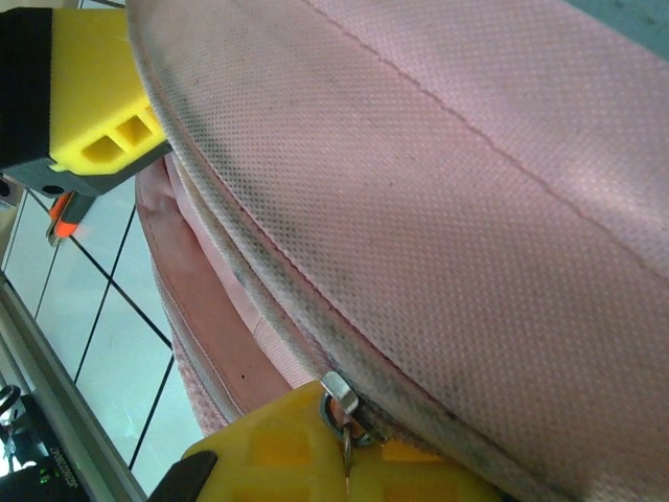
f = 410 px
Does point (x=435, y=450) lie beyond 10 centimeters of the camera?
nope
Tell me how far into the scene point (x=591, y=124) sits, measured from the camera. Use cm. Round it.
6 centimeters
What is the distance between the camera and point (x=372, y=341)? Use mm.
63 millimeters
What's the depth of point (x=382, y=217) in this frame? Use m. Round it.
0.07 meters
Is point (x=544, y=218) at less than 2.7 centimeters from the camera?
nope
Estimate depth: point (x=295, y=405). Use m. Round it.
0.08 meters
